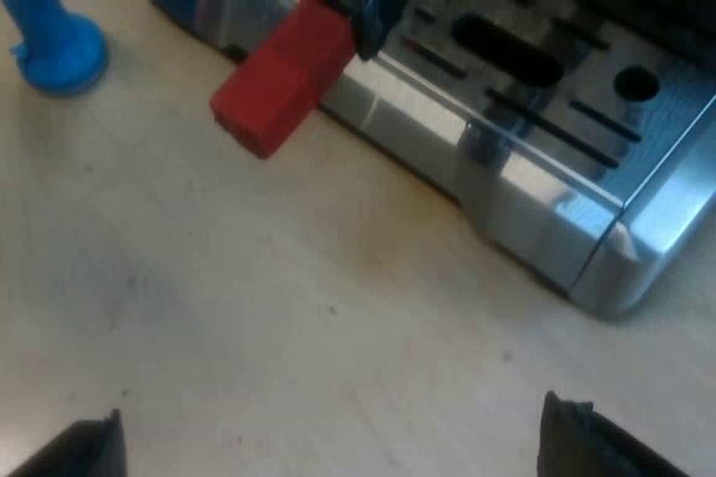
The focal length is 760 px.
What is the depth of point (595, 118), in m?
0.331
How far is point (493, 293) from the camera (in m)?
0.368
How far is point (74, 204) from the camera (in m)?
0.414
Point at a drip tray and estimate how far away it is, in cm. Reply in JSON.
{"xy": [567, 112], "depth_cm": 33.5}
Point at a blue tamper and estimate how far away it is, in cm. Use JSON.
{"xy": [54, 49], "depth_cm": 41.8}
